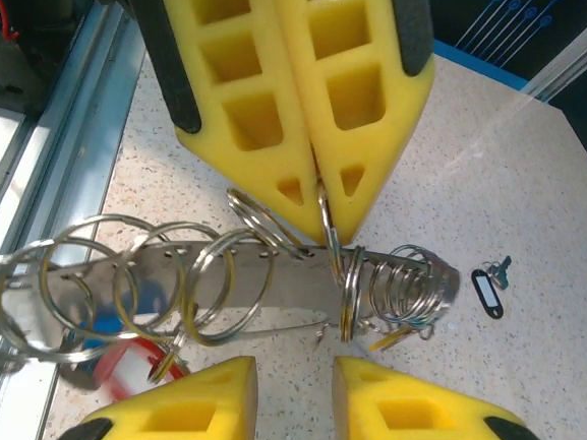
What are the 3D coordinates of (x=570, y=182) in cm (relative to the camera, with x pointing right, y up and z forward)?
(40.7, 5.5, 58.6)

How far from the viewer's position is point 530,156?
0.577 metres

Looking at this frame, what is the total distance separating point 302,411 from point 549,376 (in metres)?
0.248

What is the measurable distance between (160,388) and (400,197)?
0.354m

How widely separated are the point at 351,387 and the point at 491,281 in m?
0.363

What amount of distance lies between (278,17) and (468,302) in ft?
1.134

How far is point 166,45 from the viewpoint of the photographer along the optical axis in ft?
0.245

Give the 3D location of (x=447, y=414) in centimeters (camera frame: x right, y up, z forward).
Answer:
(2.5, -3.2, 6.5)

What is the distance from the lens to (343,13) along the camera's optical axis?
72 mm

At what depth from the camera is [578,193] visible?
57.8 centimetres

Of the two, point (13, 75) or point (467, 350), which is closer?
point (13, 75)

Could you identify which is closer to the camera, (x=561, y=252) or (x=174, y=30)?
(x=174, y=30)

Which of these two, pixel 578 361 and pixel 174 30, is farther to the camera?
pixel 578 361

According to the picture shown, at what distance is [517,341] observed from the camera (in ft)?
1.168

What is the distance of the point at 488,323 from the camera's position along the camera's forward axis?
13.94 inches

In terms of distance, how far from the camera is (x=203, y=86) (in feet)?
0.248

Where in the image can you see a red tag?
(115, 372)

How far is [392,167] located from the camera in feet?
0.259

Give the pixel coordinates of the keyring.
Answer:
[268,276]
